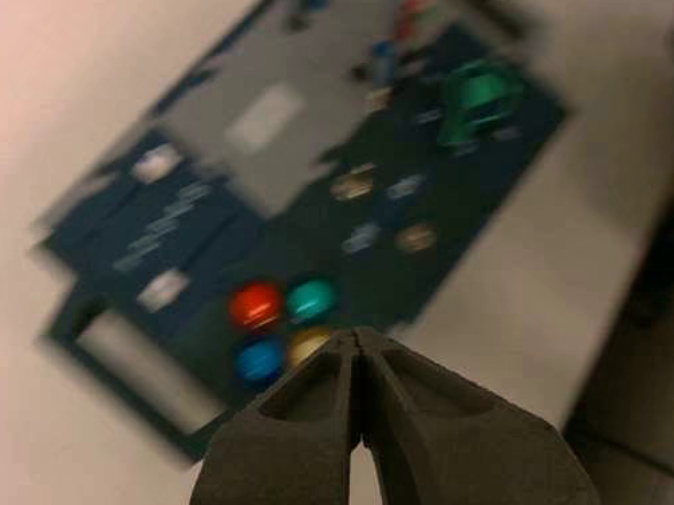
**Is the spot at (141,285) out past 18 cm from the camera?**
yes

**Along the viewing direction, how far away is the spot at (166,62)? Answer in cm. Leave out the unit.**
47.4

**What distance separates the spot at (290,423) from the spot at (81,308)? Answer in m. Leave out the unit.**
0.293

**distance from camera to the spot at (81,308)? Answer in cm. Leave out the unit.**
34.1

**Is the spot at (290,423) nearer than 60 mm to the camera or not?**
no

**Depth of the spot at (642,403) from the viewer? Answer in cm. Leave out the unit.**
60.3

